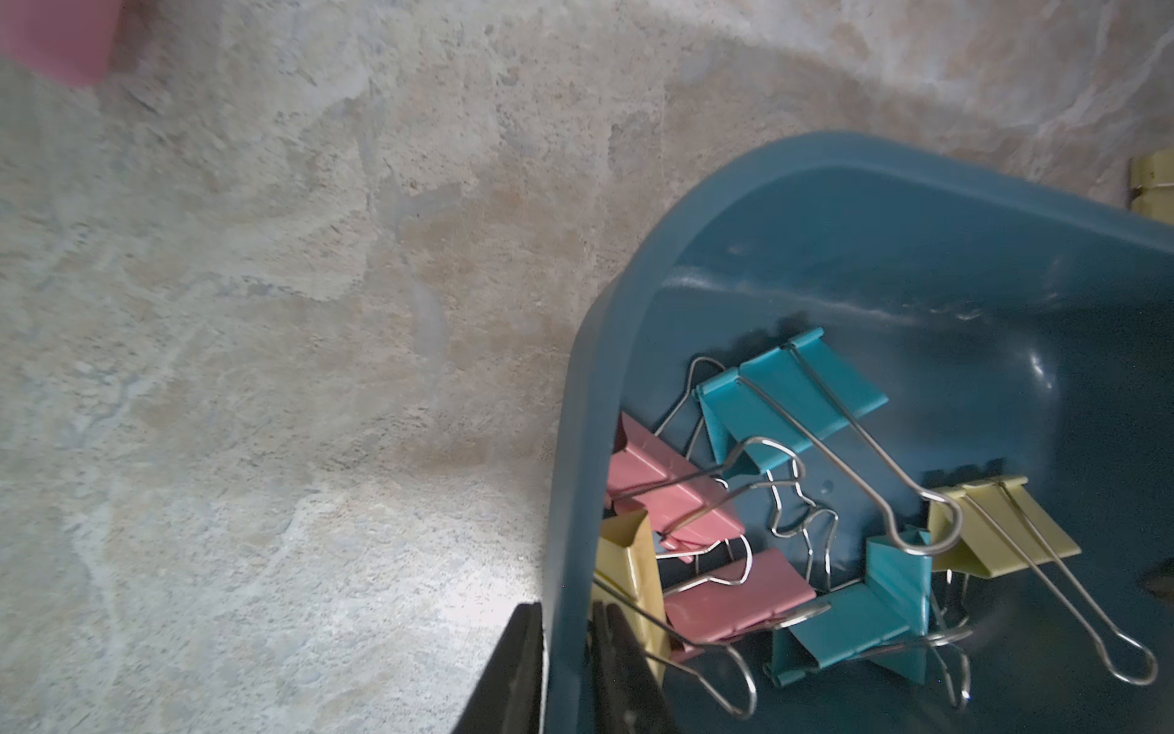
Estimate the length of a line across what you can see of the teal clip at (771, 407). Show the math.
Actual size: about 5.0 cm
Edges: (710, 437), (853, 367)
Size in the image = sqrt((853 - 710)^2 + (437 - 367)^2) = 159 px
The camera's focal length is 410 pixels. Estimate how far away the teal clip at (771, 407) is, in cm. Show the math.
Distance from the camera = focal length * actual size / size in the image = 410 * 5.0 / 159 = 12.9 cm
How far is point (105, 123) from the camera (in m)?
0.095
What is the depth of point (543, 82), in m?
0.117
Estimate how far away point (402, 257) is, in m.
0.114
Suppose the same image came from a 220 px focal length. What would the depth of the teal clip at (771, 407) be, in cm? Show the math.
Distance from the camera = focal length * actual size / size in the image = 220 * 5.0 / 159 = 6.9 cm
